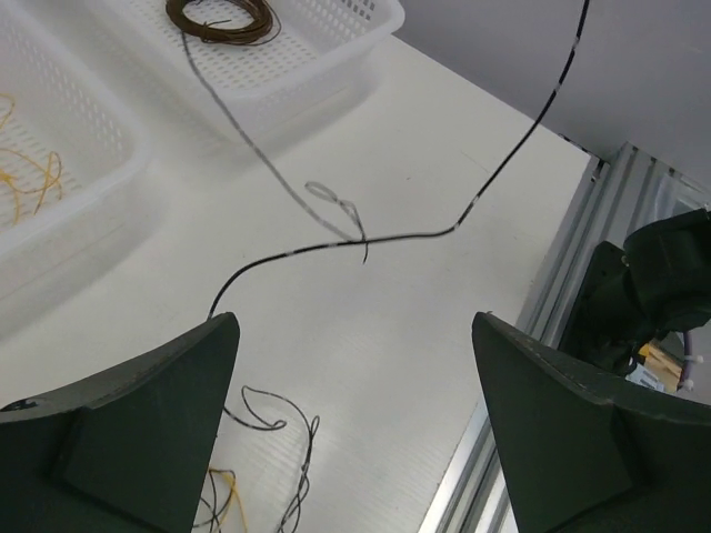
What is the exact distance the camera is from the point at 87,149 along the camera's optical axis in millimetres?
392

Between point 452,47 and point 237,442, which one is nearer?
point 237,442

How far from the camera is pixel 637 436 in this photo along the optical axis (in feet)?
0.204

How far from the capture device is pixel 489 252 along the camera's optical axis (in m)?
0.485

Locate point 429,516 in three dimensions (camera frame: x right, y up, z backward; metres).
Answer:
(0.057, -0.196, -0.348)

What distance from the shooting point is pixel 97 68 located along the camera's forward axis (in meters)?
0.481

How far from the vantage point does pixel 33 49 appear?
0.372 metres

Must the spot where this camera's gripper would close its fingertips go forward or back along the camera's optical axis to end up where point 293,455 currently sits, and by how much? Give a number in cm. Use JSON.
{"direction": "forward", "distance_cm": 19.9}

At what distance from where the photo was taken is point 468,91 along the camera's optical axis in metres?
0.607

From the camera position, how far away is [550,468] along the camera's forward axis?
0.297ft

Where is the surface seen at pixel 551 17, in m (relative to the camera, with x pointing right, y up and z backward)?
(0.254, 0.337, -0.567)

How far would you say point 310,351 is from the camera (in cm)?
39.0

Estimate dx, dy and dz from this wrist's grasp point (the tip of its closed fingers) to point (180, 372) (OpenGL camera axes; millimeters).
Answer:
(-41, -7, 46)

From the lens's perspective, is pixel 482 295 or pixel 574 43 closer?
pixel 482 295

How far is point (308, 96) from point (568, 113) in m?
0.399

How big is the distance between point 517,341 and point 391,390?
0.951ft

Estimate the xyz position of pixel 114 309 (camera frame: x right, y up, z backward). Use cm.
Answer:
(-20.7, -3.1, -36.9)

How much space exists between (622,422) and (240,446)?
0.327m

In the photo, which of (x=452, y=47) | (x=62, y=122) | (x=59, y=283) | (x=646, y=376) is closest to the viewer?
(x=59, y=283)

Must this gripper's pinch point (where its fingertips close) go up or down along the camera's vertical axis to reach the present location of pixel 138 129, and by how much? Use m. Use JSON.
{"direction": "up", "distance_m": 0.129}

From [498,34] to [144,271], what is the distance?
22.19 inches

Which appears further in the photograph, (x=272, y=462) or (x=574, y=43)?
(x=574, y=43)

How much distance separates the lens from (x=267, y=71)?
21.01 inches

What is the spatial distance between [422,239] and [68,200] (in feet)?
1.057

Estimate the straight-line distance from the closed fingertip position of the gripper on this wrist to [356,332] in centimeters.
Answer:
26.1

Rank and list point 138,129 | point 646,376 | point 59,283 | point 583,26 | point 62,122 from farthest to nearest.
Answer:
point 583,26, point 646,376, point 62,122, point 59,283, point 138,129

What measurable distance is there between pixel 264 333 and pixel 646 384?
389 mm
